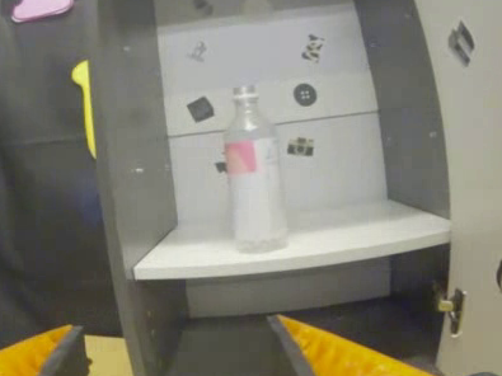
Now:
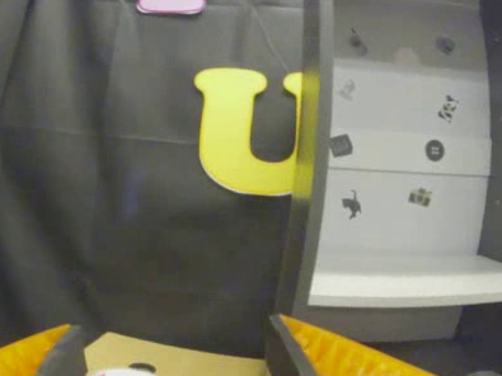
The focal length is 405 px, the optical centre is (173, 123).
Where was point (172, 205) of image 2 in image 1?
[76, 200]
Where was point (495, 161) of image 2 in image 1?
[378, 94]
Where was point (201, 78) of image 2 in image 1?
[77, 72]
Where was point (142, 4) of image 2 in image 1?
[16, 14]
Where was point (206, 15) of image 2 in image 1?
[74, 11]
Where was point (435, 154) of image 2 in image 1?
[306, 98]
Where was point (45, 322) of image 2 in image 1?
[0, 332]
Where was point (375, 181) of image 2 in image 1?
[245, 138]
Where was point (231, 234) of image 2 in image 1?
hidden
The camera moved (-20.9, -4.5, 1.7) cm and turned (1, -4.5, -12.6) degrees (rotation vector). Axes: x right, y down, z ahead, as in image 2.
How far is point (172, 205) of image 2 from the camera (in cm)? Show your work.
In image 1: (76, 200)
Lens distortion: too large to triangulate
Depth ≈ 96.7 cm
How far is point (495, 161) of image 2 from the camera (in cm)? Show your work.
In image 1: (378, 94)
Lens distortion: too large to triangulate
Depth ≈ 61.1 cm
